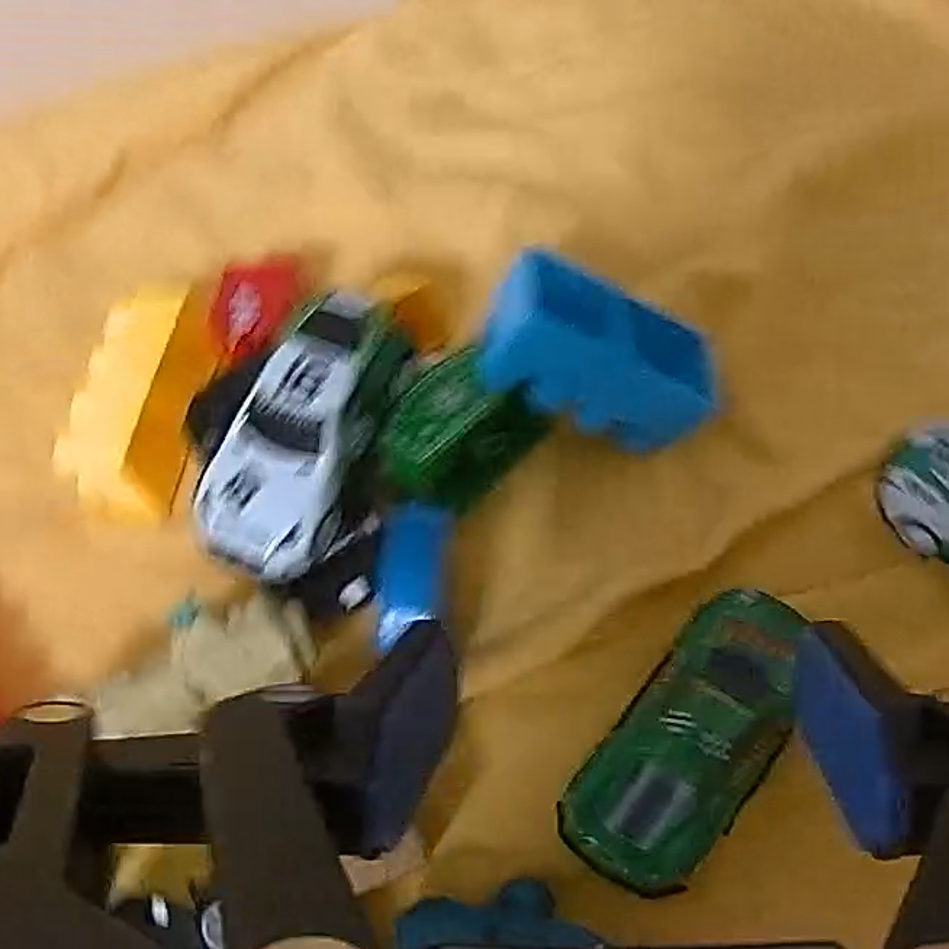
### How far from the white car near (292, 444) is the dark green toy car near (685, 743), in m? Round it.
0.09 metres

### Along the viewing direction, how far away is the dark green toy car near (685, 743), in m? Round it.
0.19 metres

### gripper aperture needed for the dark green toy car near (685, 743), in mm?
28 millimetres

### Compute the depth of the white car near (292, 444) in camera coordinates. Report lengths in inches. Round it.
8 inches

